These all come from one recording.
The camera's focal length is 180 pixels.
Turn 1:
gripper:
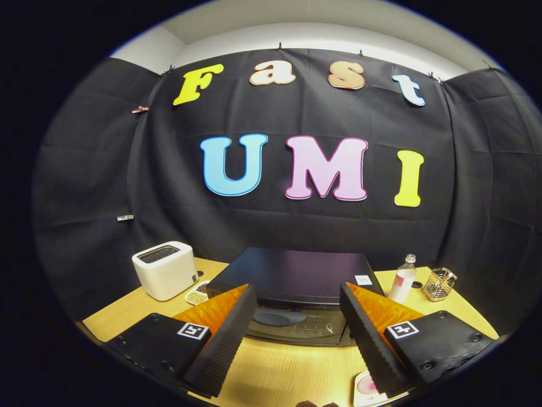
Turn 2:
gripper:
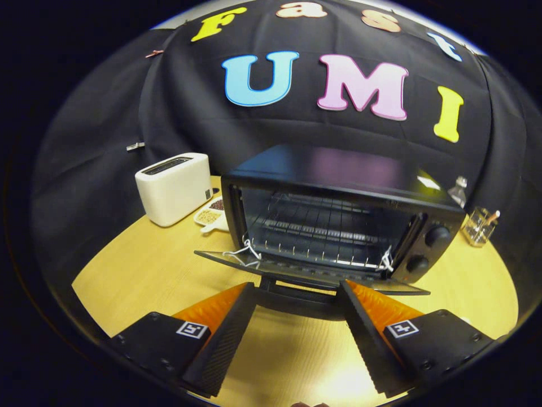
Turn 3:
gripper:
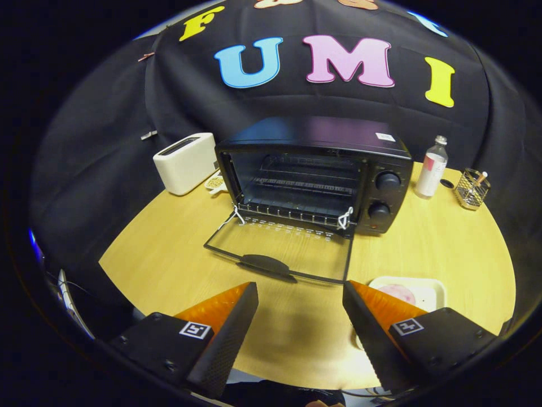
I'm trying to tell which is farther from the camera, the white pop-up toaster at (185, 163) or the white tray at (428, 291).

white pop-up toaster

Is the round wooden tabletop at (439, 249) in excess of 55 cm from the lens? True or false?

False

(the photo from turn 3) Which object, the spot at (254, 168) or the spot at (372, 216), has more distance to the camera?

spot at (254, 168)

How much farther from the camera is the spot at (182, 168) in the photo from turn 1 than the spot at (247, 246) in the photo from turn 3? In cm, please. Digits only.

48.3

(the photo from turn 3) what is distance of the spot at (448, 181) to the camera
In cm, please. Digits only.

42.0

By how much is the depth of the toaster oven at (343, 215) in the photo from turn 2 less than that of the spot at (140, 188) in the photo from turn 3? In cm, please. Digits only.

48.6

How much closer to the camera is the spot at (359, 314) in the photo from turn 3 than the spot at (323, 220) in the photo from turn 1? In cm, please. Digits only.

68.8

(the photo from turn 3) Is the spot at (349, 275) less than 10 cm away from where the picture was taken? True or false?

False

